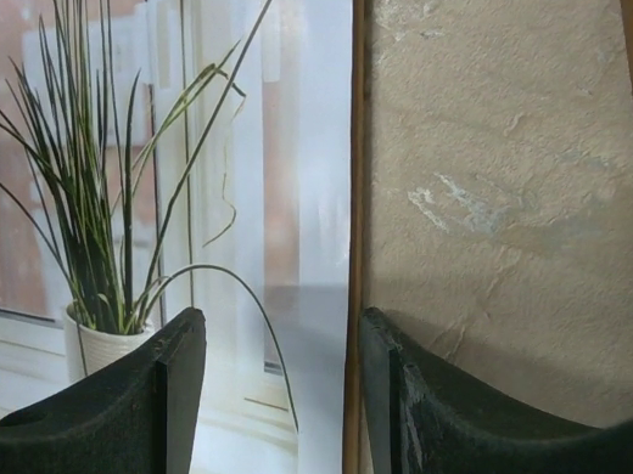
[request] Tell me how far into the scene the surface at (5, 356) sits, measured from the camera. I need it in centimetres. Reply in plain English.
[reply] Its depth is about 22.1 cm.
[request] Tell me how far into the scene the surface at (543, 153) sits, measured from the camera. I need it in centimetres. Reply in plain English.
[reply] Its depth is about 13.0 cm.
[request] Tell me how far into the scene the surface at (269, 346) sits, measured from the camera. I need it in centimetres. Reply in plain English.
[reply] Its depth is about 16.5 cm.
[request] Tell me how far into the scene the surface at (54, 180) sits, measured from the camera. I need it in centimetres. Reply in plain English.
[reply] Its depth is about 19.3 cm.
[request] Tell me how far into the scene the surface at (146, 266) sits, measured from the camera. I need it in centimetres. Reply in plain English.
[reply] Its depth is about 18.1 cm.
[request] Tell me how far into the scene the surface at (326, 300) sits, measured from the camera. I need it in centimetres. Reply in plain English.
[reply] Its depth is about 15.5 cm.
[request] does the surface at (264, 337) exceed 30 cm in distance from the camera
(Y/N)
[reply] N
